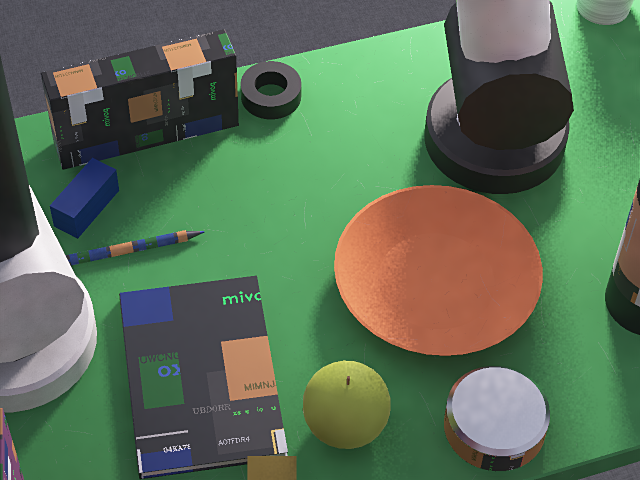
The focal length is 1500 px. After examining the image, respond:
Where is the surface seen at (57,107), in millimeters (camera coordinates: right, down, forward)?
(-235, -118, 1345)

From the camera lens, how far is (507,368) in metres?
1.254

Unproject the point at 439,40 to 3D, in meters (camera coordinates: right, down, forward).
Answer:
(0.121, -0.202, 1.523)

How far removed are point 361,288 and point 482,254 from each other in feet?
0.392

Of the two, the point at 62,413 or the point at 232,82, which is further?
the point at 232,82

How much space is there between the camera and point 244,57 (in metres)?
2.755

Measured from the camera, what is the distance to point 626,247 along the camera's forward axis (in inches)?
49.54

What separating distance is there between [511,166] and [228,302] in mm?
291

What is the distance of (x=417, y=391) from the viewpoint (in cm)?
127.9

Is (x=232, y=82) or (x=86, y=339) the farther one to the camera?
(x=232, y=82)

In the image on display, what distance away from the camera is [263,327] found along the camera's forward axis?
4.268 ft

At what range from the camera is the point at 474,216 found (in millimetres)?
1372

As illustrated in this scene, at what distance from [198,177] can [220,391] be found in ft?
0.790

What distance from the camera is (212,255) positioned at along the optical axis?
1359 mm

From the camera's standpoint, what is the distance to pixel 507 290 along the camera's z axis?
52.43 inches

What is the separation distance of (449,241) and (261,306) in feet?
0.612
